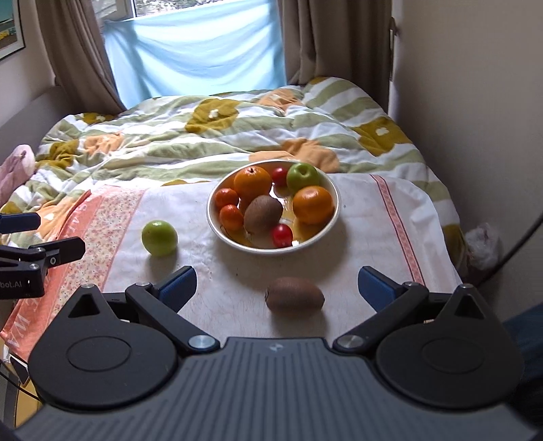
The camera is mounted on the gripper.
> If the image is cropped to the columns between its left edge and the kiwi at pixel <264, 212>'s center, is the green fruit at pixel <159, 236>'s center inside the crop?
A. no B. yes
B. yes
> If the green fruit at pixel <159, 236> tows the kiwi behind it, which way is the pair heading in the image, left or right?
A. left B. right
A. left
